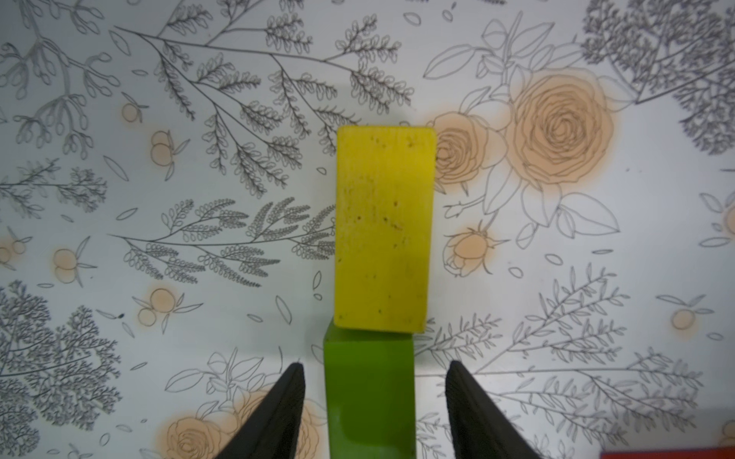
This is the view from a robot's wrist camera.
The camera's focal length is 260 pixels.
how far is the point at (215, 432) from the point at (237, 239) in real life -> They're about 8.8 cm apart.
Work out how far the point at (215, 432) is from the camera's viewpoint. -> The camera is 12.2 cm from the point at (215, 432).
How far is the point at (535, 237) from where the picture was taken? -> It's 10.5 cm away.
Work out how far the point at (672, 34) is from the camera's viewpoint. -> 9.4 cm, roughly.
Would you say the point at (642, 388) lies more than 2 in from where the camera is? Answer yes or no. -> Yes.
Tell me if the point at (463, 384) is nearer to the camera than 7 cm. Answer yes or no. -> No.
